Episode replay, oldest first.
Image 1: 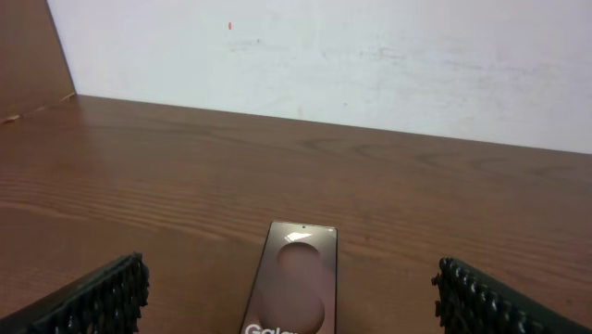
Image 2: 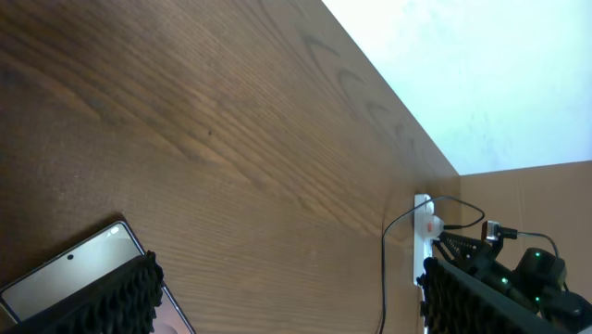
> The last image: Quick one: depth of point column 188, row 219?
27.9 centimeters.
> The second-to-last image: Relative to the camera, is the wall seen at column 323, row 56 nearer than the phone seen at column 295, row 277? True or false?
False.
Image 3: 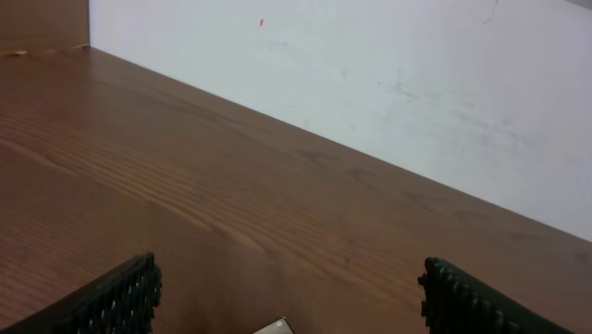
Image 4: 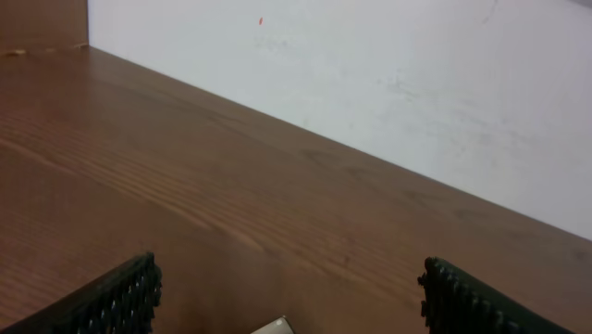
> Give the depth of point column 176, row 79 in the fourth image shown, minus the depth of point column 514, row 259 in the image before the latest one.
14.5 centimeters.
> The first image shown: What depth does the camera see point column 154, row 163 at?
43.8 centimeters.
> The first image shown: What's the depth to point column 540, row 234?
37.4 centimeters.
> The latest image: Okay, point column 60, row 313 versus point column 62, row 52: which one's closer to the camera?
Point column 60, row 313.
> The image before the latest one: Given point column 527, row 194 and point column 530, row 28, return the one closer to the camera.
Point column 530, row 28.
